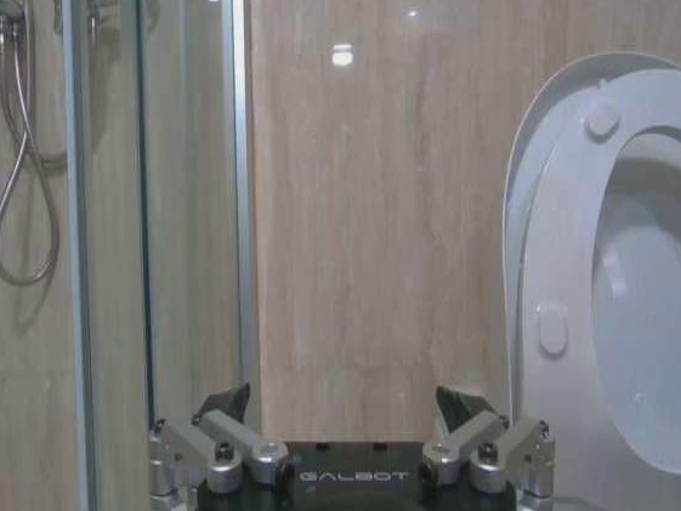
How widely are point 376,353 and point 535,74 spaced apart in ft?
1.74

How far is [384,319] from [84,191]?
567 mm

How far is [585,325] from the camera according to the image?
440mm

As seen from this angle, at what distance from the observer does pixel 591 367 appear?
1.422 feet

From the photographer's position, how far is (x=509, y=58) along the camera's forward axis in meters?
0.81

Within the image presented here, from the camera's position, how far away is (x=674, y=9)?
2.664 feet

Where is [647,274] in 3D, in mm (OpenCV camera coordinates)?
(405, 20, 526)

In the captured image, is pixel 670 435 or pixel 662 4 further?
pixel 662 4

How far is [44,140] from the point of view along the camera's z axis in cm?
82.3

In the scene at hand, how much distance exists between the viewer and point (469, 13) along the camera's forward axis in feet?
2.73

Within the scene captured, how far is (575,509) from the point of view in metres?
0.46

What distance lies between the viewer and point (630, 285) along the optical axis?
527 mm

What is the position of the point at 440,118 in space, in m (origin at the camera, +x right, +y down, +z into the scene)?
(0.202, -0.209, 0.817)

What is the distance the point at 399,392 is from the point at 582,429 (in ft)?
1.32

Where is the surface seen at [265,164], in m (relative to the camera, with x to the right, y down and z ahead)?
(-0.162, -0.145, 0.844)

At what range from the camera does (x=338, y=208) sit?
824mm

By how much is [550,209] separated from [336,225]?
0.44m

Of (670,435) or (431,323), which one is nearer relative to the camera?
(670,435)

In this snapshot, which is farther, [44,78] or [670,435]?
[44,78]

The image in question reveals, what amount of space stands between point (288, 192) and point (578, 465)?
2.012 feet

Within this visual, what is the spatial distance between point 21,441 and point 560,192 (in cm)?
106.4
